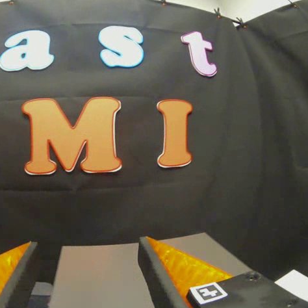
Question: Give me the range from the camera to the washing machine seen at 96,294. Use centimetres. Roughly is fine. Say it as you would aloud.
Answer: Thirty-two centimetres.

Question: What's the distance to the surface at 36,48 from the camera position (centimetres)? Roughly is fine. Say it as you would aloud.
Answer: Sixty-three centimetres.

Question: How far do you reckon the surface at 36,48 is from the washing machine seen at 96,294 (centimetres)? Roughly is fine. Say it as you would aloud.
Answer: Ninety-four centimetres.

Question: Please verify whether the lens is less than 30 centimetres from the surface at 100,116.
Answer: No.

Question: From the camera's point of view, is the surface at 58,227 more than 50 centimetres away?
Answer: Yes.

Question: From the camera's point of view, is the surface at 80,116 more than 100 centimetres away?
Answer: No.

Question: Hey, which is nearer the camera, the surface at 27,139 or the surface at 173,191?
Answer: The surface at 27,139.

